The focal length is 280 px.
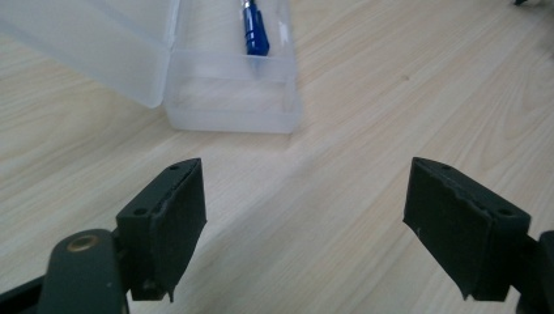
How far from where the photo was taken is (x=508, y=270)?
0.065 meters

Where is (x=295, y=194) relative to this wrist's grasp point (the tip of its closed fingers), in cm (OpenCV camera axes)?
(0.1, 1.3, 4.0)

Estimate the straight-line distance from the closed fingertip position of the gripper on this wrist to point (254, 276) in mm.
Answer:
55

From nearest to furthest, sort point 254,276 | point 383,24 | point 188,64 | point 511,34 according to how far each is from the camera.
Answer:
point 254,276
point 188,64
point 383,24
point 511,34

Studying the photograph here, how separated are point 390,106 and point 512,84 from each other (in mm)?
124

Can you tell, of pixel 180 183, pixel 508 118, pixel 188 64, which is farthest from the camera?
pixel 508 118

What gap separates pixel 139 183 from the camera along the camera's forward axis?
143mm

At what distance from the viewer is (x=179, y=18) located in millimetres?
200

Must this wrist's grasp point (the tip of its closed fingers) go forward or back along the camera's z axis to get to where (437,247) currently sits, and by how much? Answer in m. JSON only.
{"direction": "back", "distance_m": 0.032}

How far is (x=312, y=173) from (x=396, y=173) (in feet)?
0.172

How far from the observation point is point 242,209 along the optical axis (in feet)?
0.476

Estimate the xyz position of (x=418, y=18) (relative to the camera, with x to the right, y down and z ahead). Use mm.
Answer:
(129, -126, 256)

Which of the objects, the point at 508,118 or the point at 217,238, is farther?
the point at 508,118

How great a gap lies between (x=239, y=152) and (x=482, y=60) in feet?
0.747

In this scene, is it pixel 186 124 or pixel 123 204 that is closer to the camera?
pixel 123 204

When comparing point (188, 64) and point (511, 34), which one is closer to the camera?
point (188, 64)

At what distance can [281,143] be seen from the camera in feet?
0.550

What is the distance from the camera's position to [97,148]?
14.8 cm

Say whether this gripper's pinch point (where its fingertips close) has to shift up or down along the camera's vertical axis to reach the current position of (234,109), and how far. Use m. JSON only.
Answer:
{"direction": "up", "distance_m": 0.037}

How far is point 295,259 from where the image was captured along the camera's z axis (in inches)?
5.40

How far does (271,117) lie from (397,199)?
8.6 cm

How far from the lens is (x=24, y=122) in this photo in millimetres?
148

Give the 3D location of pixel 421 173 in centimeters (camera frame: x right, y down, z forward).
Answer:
(4.5, 0.5, 8.9)

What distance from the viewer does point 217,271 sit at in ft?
0.424

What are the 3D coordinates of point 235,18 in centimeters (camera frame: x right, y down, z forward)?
(-3.1, -10.4, 21.2)

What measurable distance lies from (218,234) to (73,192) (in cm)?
7.3

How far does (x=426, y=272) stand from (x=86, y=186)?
176 millimetres
